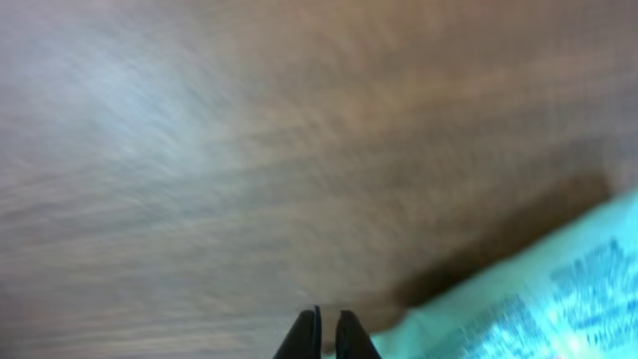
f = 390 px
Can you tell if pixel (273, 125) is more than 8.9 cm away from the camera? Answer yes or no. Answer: Yes.
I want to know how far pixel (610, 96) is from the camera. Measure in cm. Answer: I'd estimate 10 cm.
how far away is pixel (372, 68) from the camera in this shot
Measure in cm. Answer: Depth: 12 cm.
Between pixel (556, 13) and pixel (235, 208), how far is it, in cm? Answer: Straight line: 11 cm.
